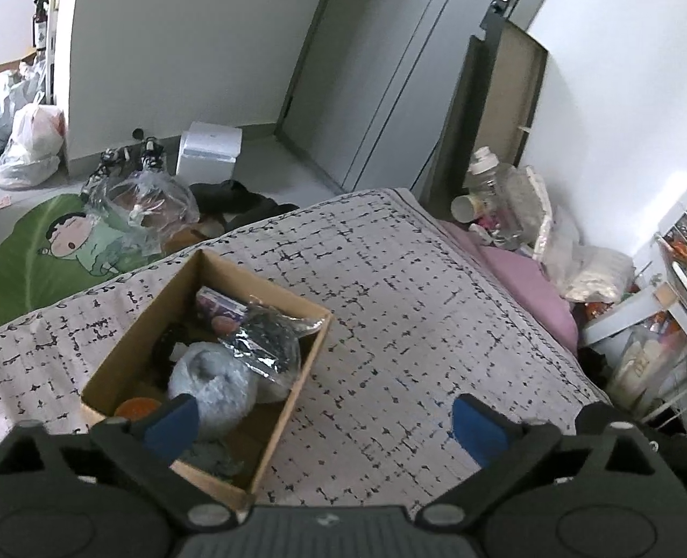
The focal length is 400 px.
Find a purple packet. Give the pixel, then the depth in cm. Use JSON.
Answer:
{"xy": [218, 304], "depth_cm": 39.6}

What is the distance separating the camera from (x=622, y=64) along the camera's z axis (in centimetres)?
73.8

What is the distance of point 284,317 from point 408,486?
220mm

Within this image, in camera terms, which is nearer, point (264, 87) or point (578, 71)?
point (578, 71)

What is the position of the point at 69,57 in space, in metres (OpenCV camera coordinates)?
(-0.783, -0.667, 0.830)

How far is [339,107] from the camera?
1.442m

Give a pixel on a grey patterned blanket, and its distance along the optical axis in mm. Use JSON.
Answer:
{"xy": [412, 320], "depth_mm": 552}

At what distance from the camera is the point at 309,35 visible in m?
1.397

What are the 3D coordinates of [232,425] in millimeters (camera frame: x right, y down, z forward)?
(-94, 124, 315)

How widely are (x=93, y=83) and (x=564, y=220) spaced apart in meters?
1.390

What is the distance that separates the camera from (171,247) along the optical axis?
1.053m

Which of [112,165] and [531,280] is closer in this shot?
[531,280]

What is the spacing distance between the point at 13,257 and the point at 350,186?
1208 millimetres

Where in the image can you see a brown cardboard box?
[277, 427]

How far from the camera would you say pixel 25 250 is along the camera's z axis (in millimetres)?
868

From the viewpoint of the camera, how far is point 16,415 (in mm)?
272

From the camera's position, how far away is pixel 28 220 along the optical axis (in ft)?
3.045

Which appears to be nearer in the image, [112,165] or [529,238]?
[529,238]

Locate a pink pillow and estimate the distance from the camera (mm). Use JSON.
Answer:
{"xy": [530, 281], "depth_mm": 727}

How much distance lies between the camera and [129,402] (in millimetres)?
315

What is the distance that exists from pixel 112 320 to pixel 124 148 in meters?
1.001

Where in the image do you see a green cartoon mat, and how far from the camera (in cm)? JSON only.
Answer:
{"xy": [62, 255], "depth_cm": 91.1}

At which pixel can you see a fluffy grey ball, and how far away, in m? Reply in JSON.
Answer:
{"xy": [218, 379], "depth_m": 0.321}
